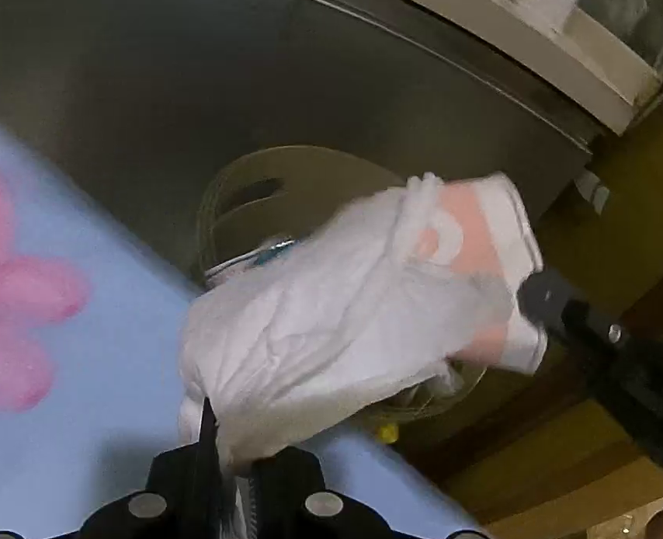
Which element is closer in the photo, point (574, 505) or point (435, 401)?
point (435, 401)

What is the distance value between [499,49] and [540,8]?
159mm

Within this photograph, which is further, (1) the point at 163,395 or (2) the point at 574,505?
(2) the point at 574,505

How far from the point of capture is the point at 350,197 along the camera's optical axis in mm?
381

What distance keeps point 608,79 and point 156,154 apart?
1.800ft

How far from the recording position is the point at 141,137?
1.701 ft

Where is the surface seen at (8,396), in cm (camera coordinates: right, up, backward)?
(-11.2, -4.5, -13.5)

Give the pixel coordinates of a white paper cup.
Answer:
[471,229]

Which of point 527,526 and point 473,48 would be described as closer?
point 473,48

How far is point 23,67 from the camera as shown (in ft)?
1.458

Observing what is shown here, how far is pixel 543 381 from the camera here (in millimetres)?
508

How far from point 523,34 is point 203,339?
0.441 meters

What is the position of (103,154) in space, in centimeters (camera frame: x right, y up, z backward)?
(-28.1, 14.8, -53.7)

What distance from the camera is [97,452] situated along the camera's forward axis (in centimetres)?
14.2

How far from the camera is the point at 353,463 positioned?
0.606 feet

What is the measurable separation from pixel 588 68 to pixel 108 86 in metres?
0.524

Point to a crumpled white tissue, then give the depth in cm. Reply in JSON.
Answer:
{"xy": [316, 330], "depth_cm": 10.8}

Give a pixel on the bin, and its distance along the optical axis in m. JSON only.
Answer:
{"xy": [278, 189], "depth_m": 0.359}

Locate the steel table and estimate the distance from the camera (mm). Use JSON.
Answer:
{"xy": [160, 50], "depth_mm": 441}

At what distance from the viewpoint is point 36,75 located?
453mm

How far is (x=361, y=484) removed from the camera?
18.1cm
